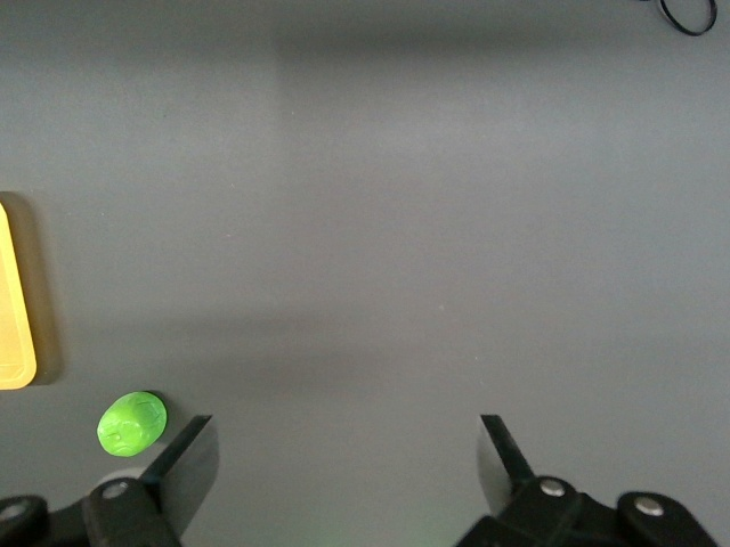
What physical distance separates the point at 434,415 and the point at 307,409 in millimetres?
177

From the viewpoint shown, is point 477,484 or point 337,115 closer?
point 337,115

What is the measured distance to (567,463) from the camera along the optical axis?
2.060ft

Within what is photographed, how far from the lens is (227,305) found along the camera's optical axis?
588 millimetres

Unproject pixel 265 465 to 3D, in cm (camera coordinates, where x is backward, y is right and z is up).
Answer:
(-63.3, -14.8, -27.5)

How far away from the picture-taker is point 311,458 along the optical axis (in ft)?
2.069

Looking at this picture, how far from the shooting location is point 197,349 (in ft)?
1.969

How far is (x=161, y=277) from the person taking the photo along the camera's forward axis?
58.1 centimetres

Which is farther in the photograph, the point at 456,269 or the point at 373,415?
the point at 373,415

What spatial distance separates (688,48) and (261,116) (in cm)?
51.6

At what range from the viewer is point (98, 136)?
0.546 meters

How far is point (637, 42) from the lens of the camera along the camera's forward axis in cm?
51.9

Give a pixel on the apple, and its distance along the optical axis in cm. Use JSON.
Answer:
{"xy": [132, 423], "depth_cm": 55.7}

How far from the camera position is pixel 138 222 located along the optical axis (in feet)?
1.860

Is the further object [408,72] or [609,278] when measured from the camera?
[609,278]

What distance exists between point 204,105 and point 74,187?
7.89 inches

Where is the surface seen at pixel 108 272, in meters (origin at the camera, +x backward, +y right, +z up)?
(-0.580, -0.343, 0.003)

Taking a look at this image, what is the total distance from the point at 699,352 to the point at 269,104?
2.144 feet
